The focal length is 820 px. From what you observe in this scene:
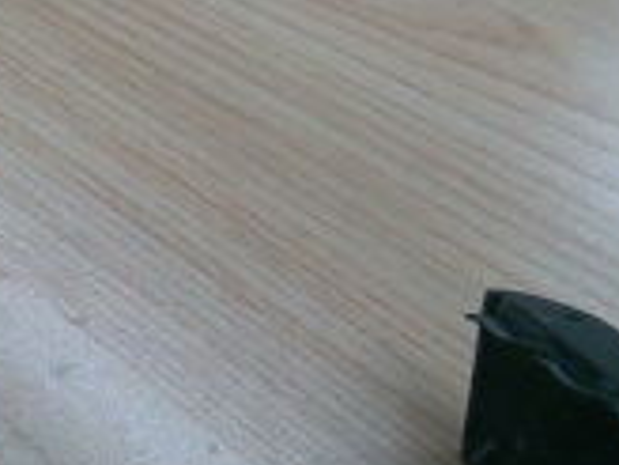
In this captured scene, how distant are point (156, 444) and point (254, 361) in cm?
1.8

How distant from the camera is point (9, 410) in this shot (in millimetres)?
102

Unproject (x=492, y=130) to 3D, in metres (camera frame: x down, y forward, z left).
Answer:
(-0.016, 0.144, -0.028)

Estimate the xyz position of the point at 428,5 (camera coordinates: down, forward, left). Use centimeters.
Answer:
(-4.0, 15.9, -2.0)

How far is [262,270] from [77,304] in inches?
1.08

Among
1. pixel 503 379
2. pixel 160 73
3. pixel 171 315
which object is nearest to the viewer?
pixel 503 379

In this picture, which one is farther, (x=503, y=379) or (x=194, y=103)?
(x=194, y=103)

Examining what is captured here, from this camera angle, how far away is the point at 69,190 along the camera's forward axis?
123mm

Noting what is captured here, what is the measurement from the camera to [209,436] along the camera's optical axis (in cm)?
10.5

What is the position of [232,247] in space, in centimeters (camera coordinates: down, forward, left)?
(0.2, 12.2, 1.2)

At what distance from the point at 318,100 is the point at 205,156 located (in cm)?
2.3

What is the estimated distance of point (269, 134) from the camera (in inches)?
5.35

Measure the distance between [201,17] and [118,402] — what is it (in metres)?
0.075

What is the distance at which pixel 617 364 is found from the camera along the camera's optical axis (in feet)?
0.261

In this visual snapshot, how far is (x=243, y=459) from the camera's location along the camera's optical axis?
0.342 feet

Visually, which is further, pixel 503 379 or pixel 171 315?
pixel 171 315

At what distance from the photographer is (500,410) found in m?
0.089

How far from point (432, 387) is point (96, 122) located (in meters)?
0.066

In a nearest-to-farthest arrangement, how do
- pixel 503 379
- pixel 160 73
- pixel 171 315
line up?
1. pixel 503 379
2. pixel 171 315
3. pixel 160 73

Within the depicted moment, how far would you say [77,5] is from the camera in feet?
0.480

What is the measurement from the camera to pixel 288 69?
0.145 m
